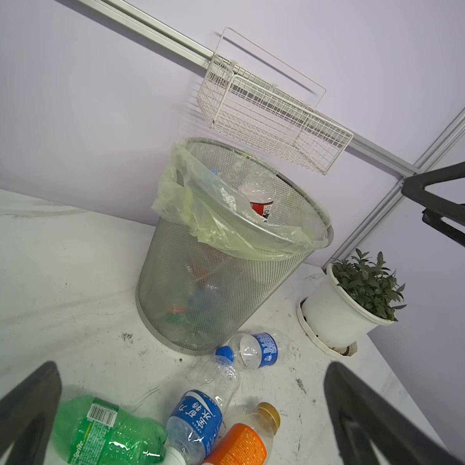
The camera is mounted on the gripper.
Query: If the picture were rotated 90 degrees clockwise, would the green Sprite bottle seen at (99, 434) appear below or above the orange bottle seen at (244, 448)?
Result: above
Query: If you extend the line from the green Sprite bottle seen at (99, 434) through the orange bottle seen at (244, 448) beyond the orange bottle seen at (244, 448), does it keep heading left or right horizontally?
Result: right
